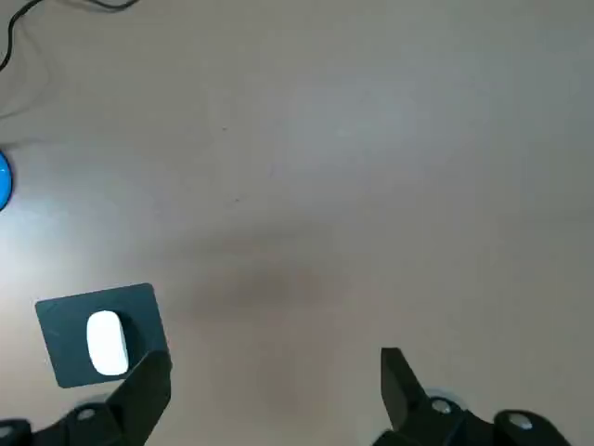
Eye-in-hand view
Query: How far are the mouse at pixel x=105, y=342 and the point at x=464, y=320 from each other?
Result: 60.0 cm
Query: Along the viewing direction, how far away is the mouse at pixel x=105, y=342?
Result: 58.8 cm
Query: is the point at x=283, y=412 further away than 30 cm from cam
(Y/N)
Result: Y
Query: What's the distance between the point at x=47, y=203 and the point at x=174, y=332?
Result: 29.7 cm
Query: What depth would a depth sensor at the camera report for the point at x=464, y=320?
Result: 60.4 cm
